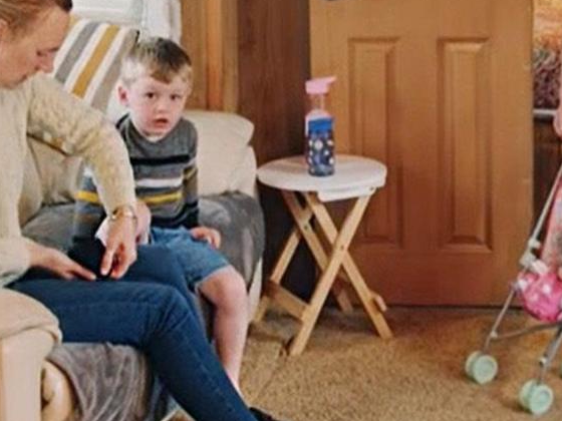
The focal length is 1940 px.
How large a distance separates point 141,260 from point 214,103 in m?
1.28

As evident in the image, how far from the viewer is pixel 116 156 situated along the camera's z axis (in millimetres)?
4036

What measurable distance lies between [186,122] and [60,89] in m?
0.42

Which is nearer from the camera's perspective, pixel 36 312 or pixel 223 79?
pixel 36 312

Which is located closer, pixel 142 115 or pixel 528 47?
pixel 142 115

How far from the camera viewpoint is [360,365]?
4.96 meters

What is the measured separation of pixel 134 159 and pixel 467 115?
1.34 metres

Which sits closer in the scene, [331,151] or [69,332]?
[69,332]

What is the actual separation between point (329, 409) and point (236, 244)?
0.45 metres

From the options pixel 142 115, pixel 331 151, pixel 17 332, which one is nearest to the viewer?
pixel 17 332

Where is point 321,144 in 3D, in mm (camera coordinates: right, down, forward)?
(106, -171, 5044)

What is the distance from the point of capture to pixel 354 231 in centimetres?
520

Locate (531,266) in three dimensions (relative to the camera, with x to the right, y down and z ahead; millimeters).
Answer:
(609, 136, 4703)

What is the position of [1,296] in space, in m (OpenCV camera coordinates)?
(-0.51, 0.16, 3.59)

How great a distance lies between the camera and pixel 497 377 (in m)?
4.83

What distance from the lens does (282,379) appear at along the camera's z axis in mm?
4866

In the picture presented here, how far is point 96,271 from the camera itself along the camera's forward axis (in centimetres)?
408

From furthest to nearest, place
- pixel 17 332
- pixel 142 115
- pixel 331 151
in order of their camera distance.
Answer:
pixel 331 151
pixel 142 115
pixel 17 332

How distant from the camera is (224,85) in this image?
17.4 ft

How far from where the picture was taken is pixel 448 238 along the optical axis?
5.41 meters

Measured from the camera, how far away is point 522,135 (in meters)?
5.31

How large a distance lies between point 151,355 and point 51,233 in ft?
1.93

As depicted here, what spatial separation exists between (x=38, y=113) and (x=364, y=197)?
132cm
